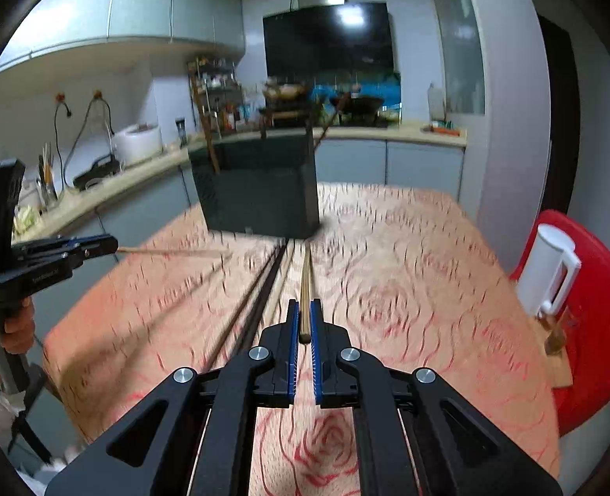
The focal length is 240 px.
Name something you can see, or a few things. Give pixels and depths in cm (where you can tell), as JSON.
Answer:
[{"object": "floral-cloth desk", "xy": [404, 266], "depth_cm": 30.5}, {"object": "brown chopstick", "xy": [305, 281]}, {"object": "black bin", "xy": [263, 191], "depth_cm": 35.3}]

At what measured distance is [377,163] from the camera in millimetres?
1069

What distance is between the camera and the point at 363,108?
3.672 ft

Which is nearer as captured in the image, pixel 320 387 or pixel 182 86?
pixel 320 387

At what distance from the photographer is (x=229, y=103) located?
1.472 meters

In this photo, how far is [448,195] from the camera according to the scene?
0.518 metres

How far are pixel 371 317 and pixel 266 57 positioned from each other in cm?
175.4

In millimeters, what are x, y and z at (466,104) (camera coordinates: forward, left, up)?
(803, -769, 683)

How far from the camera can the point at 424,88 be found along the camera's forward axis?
3.862 ft

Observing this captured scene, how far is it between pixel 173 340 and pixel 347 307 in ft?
0.645

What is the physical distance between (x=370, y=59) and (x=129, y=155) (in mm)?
1476

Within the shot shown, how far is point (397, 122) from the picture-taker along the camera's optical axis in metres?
1.362

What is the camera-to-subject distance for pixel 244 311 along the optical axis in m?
0.260

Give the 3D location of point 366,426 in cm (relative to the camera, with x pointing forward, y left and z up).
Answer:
(4.7, -1.5, -4.5)

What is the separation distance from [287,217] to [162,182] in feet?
2.418

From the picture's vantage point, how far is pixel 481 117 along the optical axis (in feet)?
2.083

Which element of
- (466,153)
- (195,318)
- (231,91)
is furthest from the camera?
(231,91)

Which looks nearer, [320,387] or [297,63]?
[320,387]
